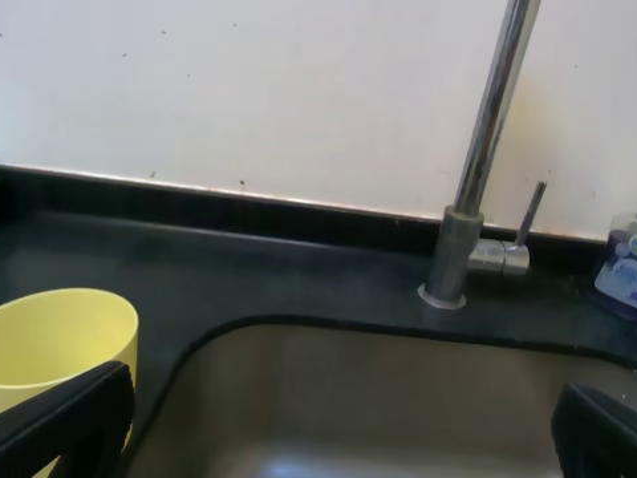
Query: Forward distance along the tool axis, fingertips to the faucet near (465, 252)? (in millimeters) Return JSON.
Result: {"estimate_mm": 287}
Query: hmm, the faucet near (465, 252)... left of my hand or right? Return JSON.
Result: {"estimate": "right"}
